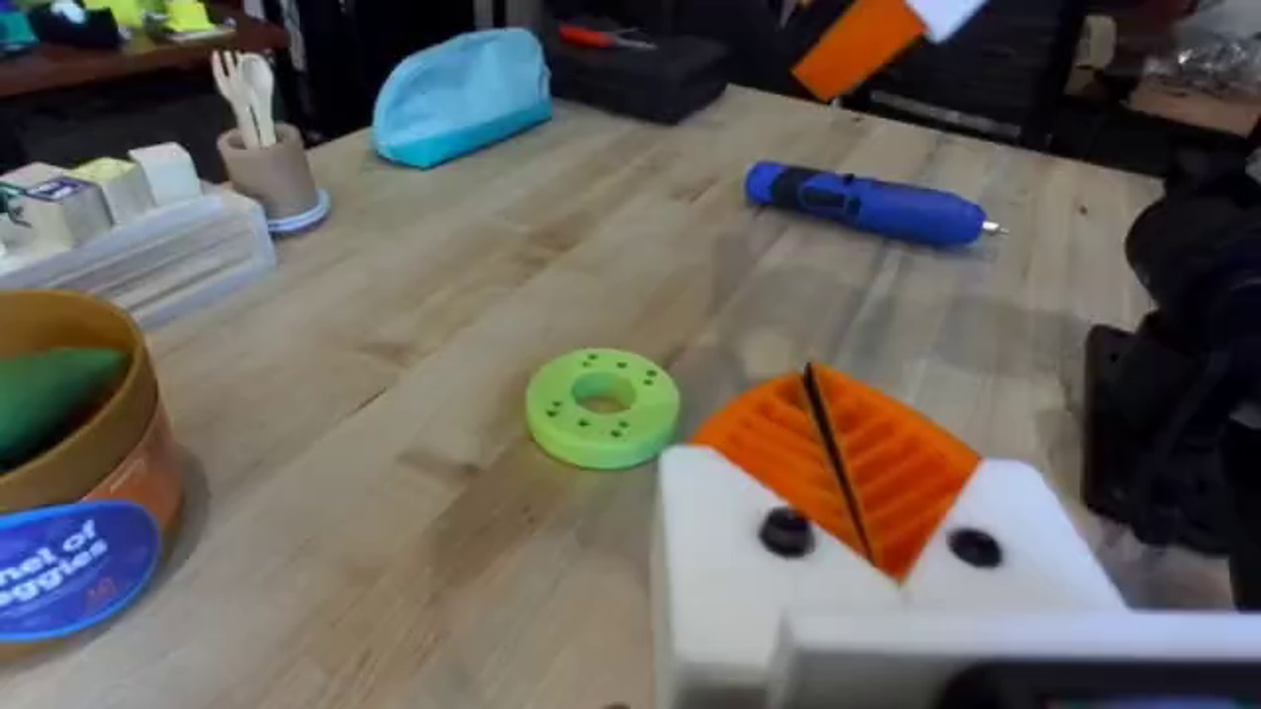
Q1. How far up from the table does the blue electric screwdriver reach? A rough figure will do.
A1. 4 centimetres.

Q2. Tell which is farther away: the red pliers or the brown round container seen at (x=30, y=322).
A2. The red pliers.

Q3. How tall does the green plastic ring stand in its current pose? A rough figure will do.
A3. 2 centimetres.

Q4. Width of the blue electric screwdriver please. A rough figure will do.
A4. 4 centimetres.

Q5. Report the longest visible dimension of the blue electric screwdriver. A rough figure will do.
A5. 24 centimetres.

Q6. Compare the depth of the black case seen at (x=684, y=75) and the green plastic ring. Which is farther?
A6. The black case.

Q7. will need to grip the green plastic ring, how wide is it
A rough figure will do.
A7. 9 centimetres.

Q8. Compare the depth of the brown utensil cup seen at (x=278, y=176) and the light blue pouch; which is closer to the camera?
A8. The brown utensil cup.

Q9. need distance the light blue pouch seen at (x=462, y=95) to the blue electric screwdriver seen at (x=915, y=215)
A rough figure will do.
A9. 44 centimetres.

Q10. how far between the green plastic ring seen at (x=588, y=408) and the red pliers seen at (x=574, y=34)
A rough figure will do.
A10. 58 centimetres.

